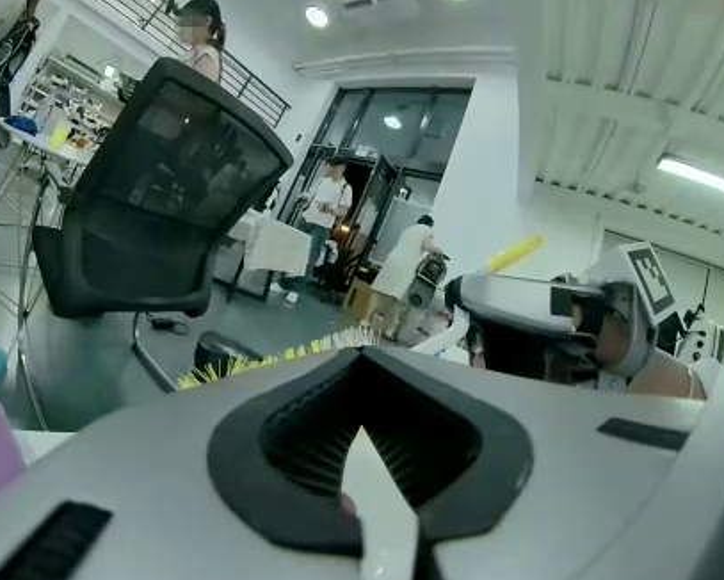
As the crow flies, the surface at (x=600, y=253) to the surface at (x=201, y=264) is 3.66 meters.
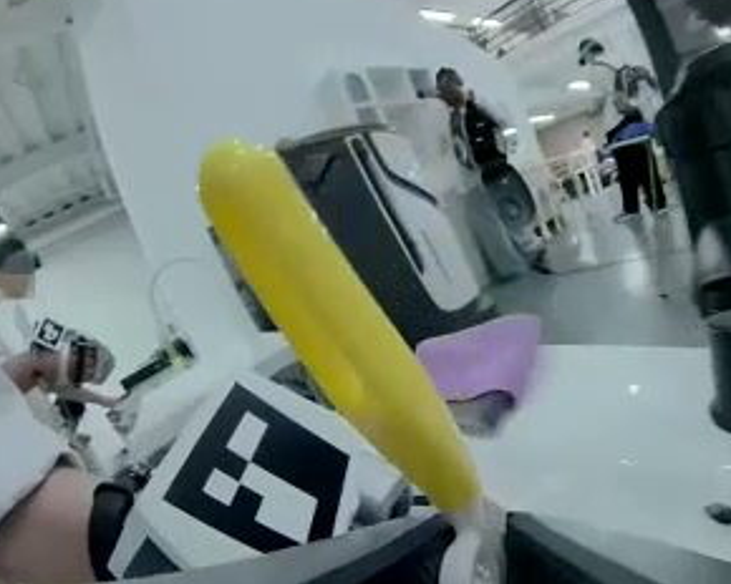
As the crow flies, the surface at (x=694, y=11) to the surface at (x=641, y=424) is 0.58 meters.
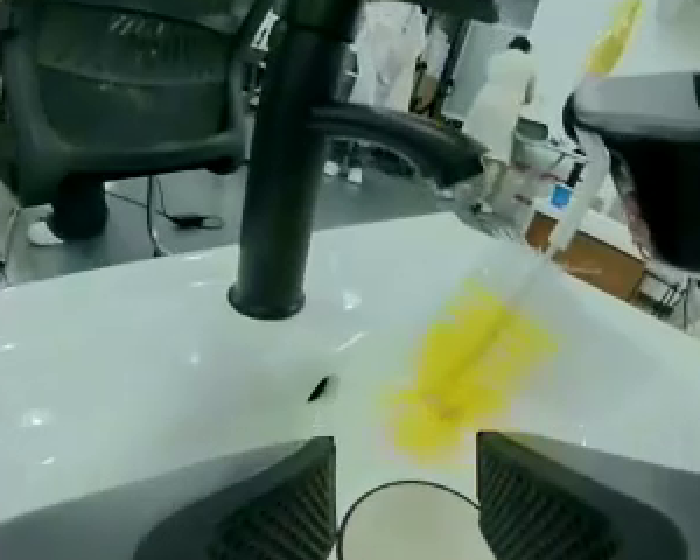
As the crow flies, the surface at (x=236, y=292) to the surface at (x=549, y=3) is 3.72 meters.
